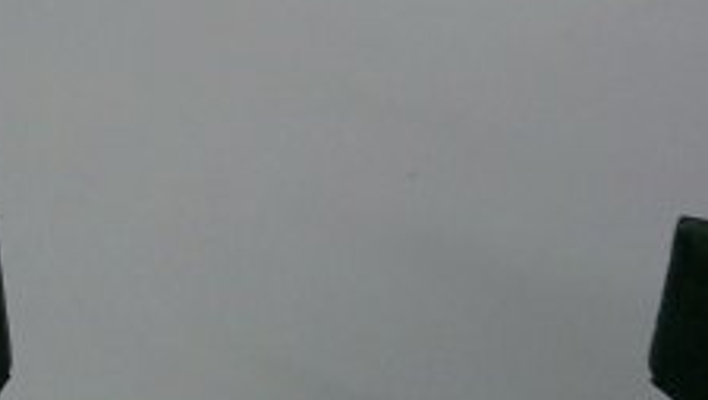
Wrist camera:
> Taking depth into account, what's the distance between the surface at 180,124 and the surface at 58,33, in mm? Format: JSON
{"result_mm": 116}
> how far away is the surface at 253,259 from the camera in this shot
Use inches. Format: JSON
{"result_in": 9.5}
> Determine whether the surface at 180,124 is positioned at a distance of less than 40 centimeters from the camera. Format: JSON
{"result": true}
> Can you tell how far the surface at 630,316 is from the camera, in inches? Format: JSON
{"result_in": 8.8}
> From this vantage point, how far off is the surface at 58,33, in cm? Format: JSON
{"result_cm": 35.2}
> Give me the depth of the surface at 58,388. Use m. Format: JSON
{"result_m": 0.204}
